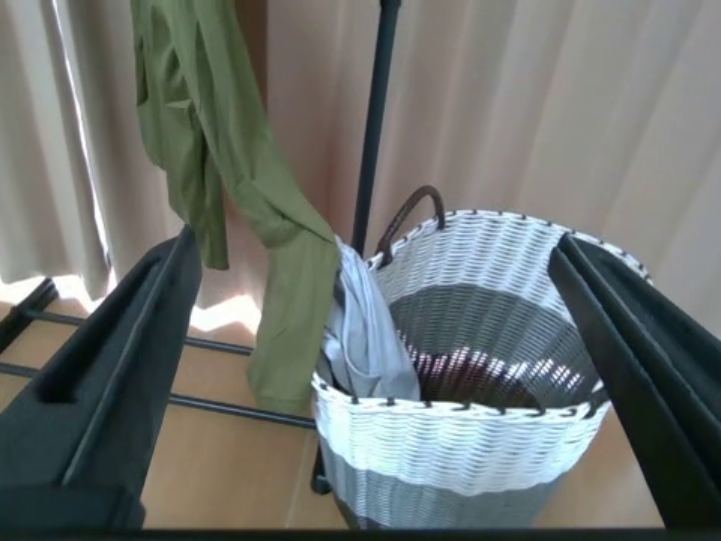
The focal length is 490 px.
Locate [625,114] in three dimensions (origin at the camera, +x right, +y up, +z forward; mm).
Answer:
(470, 275, 868)

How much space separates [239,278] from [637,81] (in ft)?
2.847

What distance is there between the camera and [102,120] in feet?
2.916

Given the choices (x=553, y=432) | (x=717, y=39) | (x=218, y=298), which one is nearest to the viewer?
(x=553, y=432)

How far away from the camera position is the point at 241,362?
3.226 feet

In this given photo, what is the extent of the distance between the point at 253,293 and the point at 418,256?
0.538 metres

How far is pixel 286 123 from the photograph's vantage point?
860 millimetres

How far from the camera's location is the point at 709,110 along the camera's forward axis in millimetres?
814

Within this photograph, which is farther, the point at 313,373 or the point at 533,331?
the point at 533,331

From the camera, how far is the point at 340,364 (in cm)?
51.6

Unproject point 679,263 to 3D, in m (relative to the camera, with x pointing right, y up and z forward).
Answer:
(0.640, 0.013, 0.985)

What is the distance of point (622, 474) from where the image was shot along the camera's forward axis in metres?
0.865

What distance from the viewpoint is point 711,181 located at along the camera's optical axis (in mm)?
890

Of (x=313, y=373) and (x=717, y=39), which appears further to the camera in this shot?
(x=717, y=39)

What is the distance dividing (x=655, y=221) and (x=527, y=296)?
32.0 centimetres

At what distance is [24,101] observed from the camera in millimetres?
842

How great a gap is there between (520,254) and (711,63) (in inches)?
16.52

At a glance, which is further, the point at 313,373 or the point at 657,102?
the point at 657,102

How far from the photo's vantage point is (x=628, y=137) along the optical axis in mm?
889

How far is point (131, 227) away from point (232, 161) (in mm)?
659

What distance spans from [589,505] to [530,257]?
16.74 inches

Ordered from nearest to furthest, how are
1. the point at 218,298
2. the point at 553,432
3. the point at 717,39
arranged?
1. the point at 553,432
2. the point at 717,39
3. the point at 218,298

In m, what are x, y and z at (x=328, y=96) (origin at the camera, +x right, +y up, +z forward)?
(-0.054, 0.300, 0.837)
